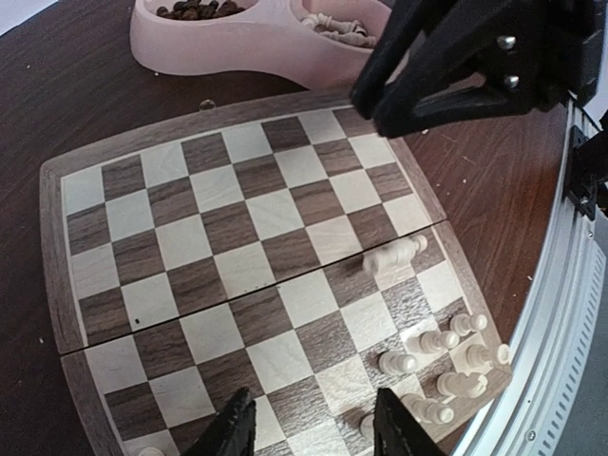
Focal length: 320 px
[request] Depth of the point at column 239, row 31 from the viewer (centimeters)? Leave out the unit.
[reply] 24
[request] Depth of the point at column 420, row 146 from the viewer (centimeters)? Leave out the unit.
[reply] 29
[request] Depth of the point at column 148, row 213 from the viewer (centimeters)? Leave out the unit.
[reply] 19
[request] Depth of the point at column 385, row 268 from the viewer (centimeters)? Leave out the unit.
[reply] 20
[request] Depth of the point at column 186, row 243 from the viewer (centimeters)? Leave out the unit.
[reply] 19
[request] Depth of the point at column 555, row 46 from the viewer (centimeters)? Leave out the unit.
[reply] 9
